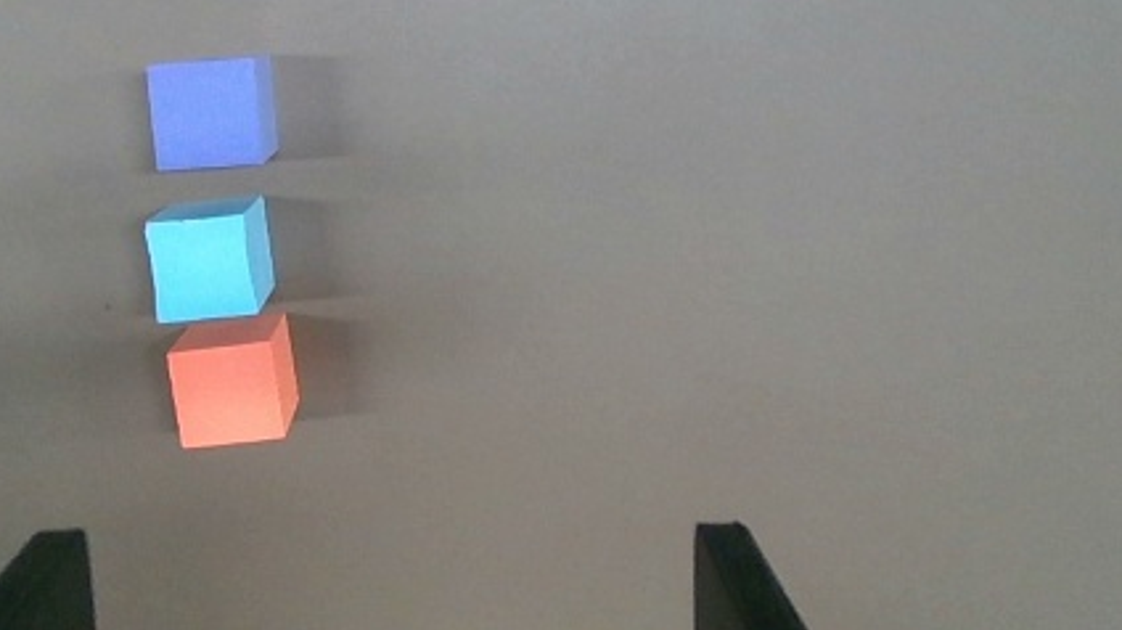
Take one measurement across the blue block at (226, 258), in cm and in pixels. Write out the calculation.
Actual size: about 7.0 cm
Edge pixels: (152, 267), (271, 253)
Size in pixels = sqrt((271 - 152)^2 + (267 - 253)^2) = 120 px
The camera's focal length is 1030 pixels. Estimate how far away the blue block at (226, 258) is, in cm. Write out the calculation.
Depth = focal length * actual size / size in pixels = 1030 * 7.0 / 120 = 60.1 cm
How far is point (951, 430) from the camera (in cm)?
67.7
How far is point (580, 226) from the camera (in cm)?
65.3
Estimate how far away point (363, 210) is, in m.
0.650
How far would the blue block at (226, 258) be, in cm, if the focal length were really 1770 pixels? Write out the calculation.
Depth = focal length * actual size / size in pixels = 1770 * 7.0 / 120 = 103.2 cm
